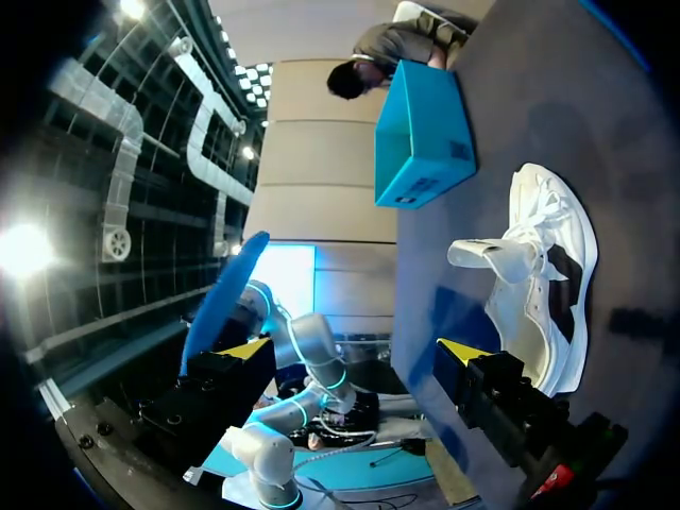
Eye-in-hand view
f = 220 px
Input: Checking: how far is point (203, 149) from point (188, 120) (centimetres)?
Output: 93 cm
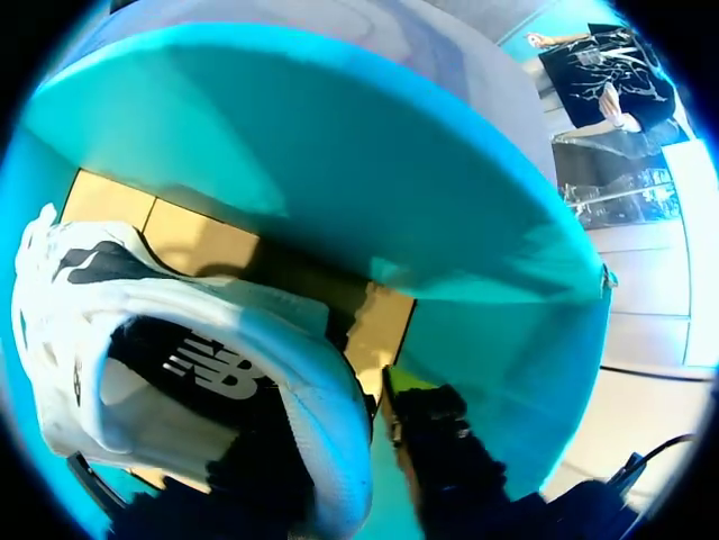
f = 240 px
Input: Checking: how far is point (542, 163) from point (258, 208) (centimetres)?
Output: 41 cm
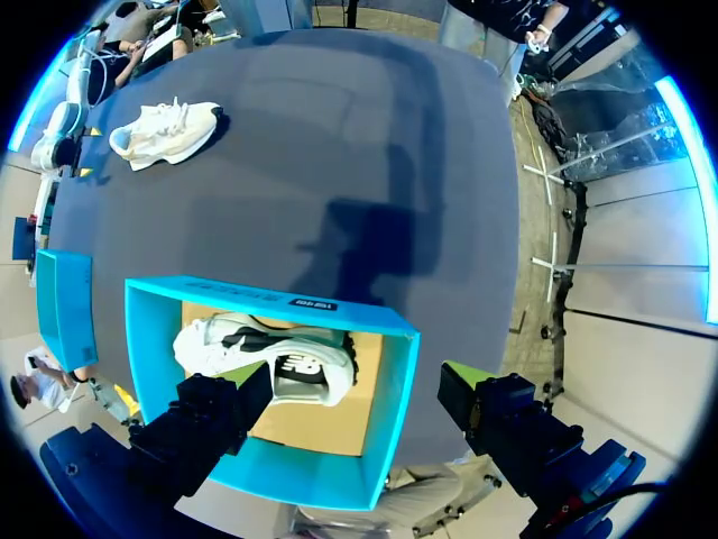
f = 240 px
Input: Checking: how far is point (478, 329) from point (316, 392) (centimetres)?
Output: 28 cm
